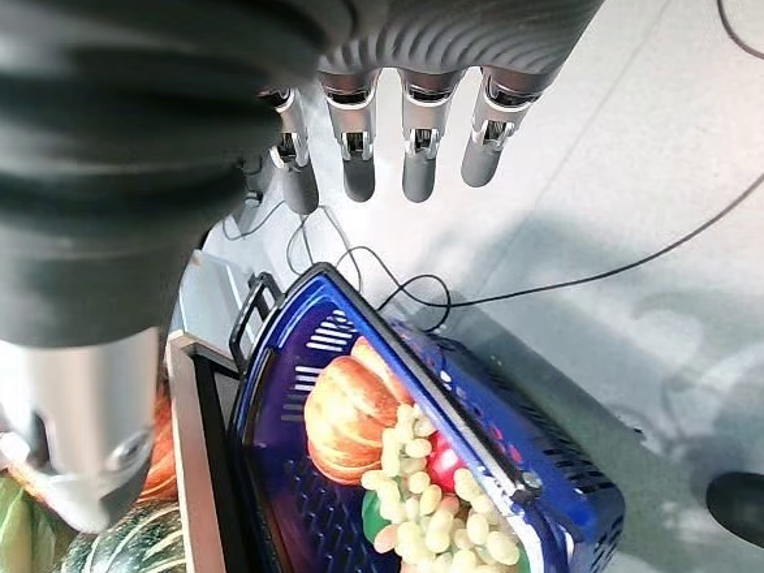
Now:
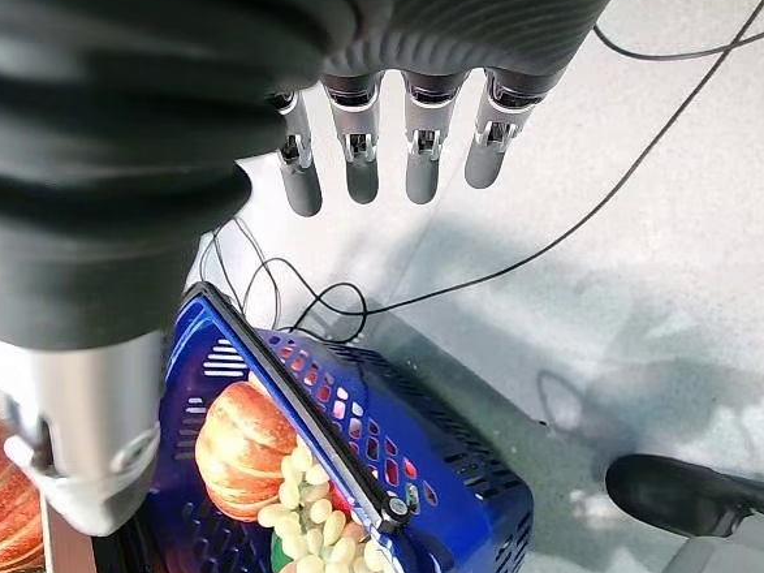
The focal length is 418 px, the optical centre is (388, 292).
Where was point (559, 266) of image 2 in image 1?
[670, 273]
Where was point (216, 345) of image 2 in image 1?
[325, 321]
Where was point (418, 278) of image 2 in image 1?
[509, 274]
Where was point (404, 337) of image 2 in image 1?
[489, 333]
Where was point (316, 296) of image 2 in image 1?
[400, 285]
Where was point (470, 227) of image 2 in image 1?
[571, 227]
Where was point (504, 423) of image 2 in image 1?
[594, 428]
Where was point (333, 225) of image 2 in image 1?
[421, 219]
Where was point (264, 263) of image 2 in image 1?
[349, 251]
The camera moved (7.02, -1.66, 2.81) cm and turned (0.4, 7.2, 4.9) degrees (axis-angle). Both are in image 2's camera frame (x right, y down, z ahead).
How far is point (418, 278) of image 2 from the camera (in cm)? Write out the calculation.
Same point in image 1: (509, 274)
Lens distortion: small
Corrected for the turn = (509, 274) rotated by (-0.4, -7.2, -4.9) degrees = (452, 270)
Parallax in x = 452 - 418 = 34 px
Pixels from centre = 452 - 388 = 64 px
Depth = (focal length * move right - pixels from centre * move ahead) / parallax = (418 * 7.02 - 64 * 2.81) / 34 = (2934.36 - 179.84) / 34 = 2754.52 / 34 = 81.0 cm
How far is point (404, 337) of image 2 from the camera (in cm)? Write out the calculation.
Same point in image 1: (489, 333)
Lens distortion: small
Corrected for the turn = (489, 333) rotated by (-0.4, -7.2, -4.9) degrees = (438, 329)
Parallax in x = 438 - 404 = 34 px
Pixels from centre = 438 - 388 = 50 px
Depth = (focal length * move right - pixels from centre * move ahead) / parallax = (418 * 7.02 - 50 * 2.81) / 34 = (2934.36 - 140.5) / 34 = 2793.86 / 34 = 82.2 cm
